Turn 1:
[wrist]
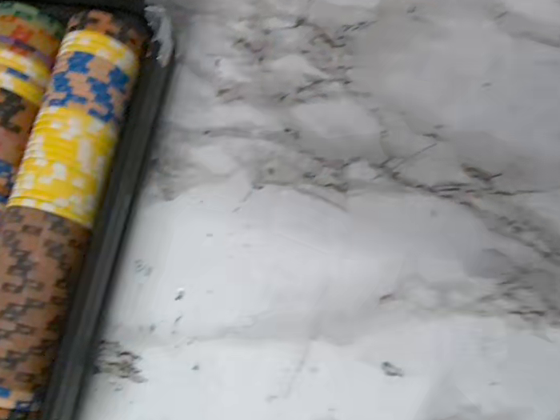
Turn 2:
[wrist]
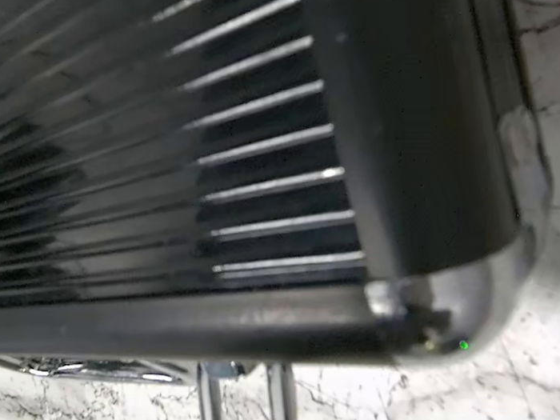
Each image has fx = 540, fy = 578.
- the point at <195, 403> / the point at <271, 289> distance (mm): 126
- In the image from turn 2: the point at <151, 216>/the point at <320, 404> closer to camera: point at <151, 216>
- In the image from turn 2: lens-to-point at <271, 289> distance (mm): 76
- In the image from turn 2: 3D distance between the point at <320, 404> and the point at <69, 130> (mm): 107
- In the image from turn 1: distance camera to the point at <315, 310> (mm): 247
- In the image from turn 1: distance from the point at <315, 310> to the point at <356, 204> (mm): 50
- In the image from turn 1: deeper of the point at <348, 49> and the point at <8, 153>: point at <348, 49>
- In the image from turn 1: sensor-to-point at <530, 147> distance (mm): 257
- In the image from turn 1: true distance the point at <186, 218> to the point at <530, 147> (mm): 165
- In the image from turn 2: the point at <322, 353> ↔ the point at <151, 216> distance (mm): 33
